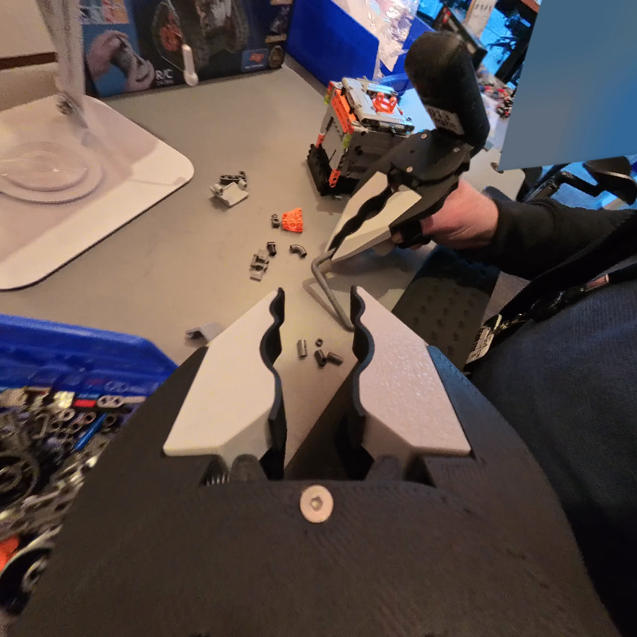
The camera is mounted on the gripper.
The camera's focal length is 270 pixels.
The point at [560, 490] — depth?
=> 17.5 cm
The point at [492, 37] — depth?
=> 268.2 cm
The point at [436, 301] — depth?
=> 32.1 cm
The point at [171, 210] — depth?
=> 28.5 cm
The point at [237, 397] — depth?
=> 7.4 cm
The point at [314, 433] — depth?
=> 22.4 cm
Depth to the point at [41, 443], please.
=> 17.1 cm
Determine the distance from the point at [314, 433] to the point at [560, 490].
=> 17.0 cm
